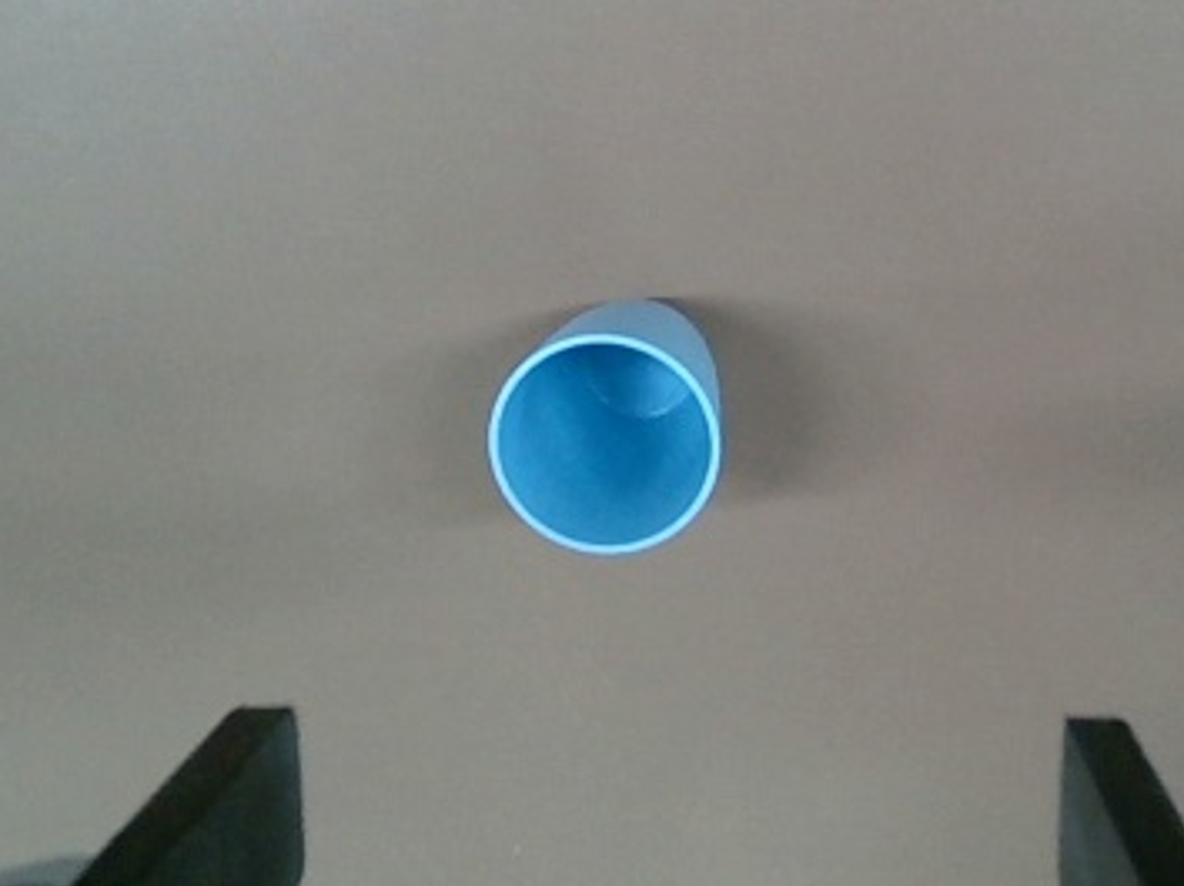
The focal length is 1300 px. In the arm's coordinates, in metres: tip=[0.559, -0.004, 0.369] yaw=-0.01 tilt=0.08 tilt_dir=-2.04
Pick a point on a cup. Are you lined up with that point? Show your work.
Cup: at (610, 419)
Where the gripper would land: (774, 253)
Gap right in the picture: about -0.066 m
Gap up in the picture: about -0.066 m
Picture right, in the arm's axes = (cos(yaw), sin(yaw)) = (cos(-0.01), sin(-0.01)) = (1.000, -0.010)
Picture up, in the arm's axes = (-sin(yaw), cos(yaw)) = (0.010, 1.000)
Move = gap right * picture right + gap up * picture up = -0.066 * (1.000, -0.010) + (-0.066) * (0.010, 1.000) = (-0.067, -0.065) m
Target = tip + move = (0.559, -0.004) + (-0.067, -0.065) = (0.492, -0.069) m
Length of the move = sqrt((-0.067)^2 + (-0.065)^2) = 0.093 m
Lined up (within 0.02 m)? 0.093 >= 0.02, so no
